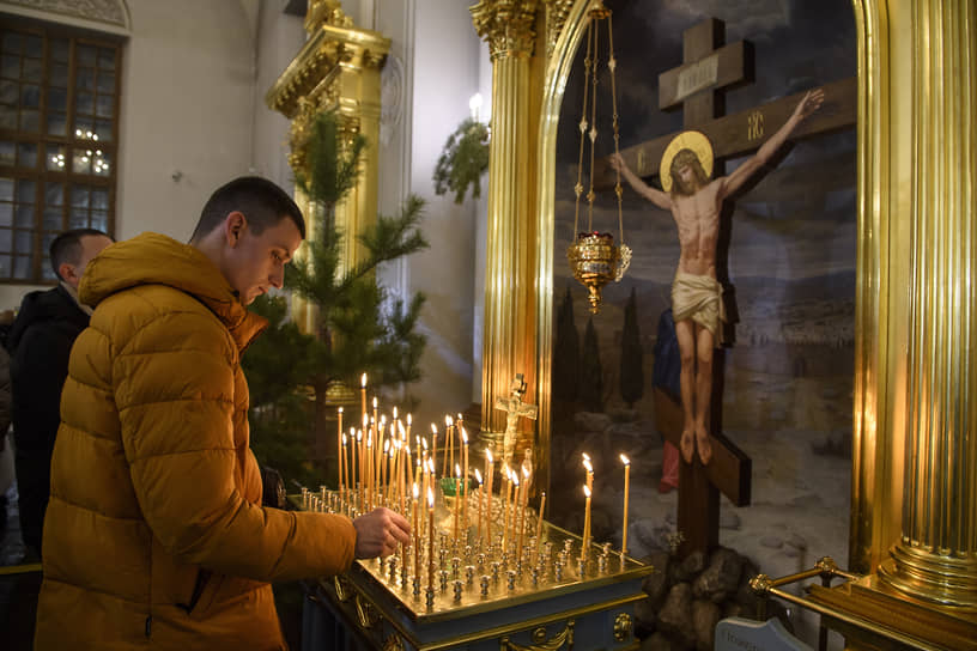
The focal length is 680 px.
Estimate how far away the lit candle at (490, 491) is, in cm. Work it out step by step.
Endpoints: (490, 449), (490, 546)
Real size: about 29.5 cm
Apparent size = 546 - 449 = 97 px
Depth = focal length * real size / apparent size = 680 * 29.5 / 97 = 206.8 cm
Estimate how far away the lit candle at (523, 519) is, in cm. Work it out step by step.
Endpoints: (526, 465), (519, 560)
Real size: about 27.7 cm
Apparent size = sqrt((526 - 519)^2 + (560 - 465)^2) = 95 px
Depth = focal length * real size / apparent size = 680 * 27.7 / 95 = 198.3 cm
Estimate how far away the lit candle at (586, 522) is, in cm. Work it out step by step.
Endpoints: (587, 486), (585, 561)
Real size: about 21.4 cm
Apparent size = sqrt((587 - 585)^2 + (561 - 486)^2) = 75 px
Depth = focal length * real size / apparent size = 680 * 21.4 / 75 = 194.0 cm
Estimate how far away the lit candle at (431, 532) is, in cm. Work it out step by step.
Endpoints: (430, 487), (431, 590)
Real size: about 25.4 cm
Apparent size = sqrt((431 - 430)^2 + (590 - 487)^2) = 103 px
Depth = focal length * real size / apparent size = 680 * 25.4 / 103 = 167.7 cm
